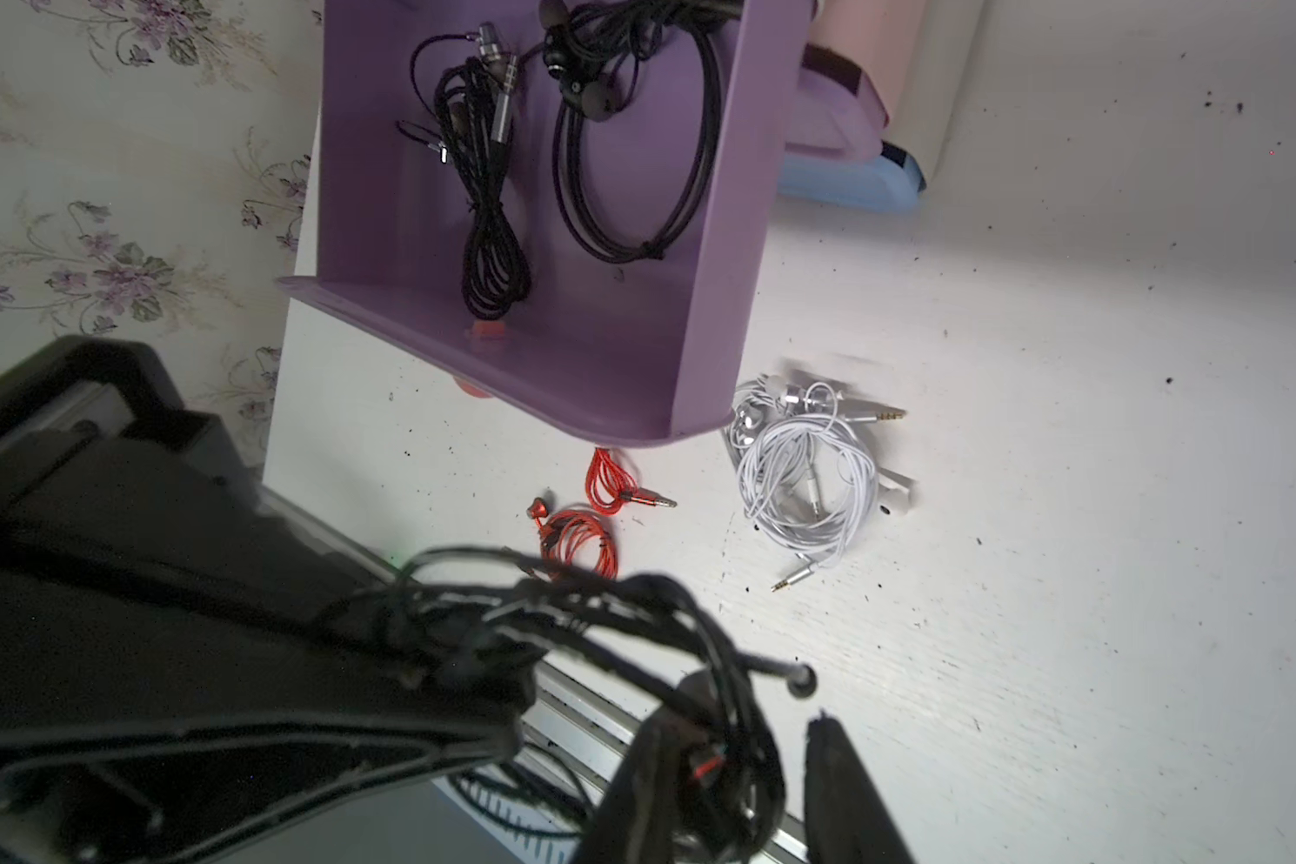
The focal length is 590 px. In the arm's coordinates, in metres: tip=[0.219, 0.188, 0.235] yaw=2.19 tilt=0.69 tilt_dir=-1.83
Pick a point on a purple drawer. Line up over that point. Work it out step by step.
Purple drawer: at (700, 367)
Spot straight below the gripper: (739, 740)
Gap right in the image ≈ -0.038 m
Gap up in the image ≈ 0.067 m
Image right, in the arm's axes = (cos(yaw), sin(yaw)) = (cos(2.19), sin(2.19)) = (-0.580, 0.814)
Image up, in the arm's axes = (-sin(yaw), cos(yaw)) = (-0.814, -0.580)
Move = gap right × image right + gap up × image up = -0.038 × (-0.580, 0.814) + 0.067 × (-0.814, -0.580) = (-0.032, -0.070) m
Goal = tip + move = (0.219, 0.188) + (-0.032, -0.070) = (0.187, 0.118) m
Distance to move = √((-0.032)² + (-0.070)²) = 0.077 m
Lined up already (within 0.02 m)? 0.077 ≥ 0.02, so no
